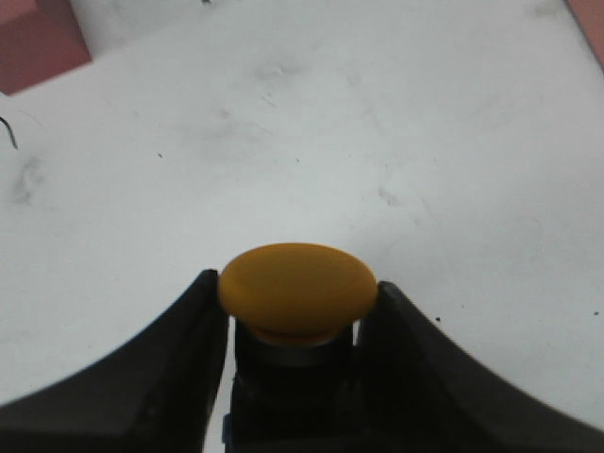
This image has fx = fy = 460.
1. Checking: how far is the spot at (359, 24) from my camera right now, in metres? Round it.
0.30
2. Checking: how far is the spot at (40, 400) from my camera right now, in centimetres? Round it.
6
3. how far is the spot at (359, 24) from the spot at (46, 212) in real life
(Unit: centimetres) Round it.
23
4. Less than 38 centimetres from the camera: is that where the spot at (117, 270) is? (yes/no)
Yes
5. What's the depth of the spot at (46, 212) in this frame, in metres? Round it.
0.29
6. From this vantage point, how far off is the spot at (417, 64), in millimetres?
297
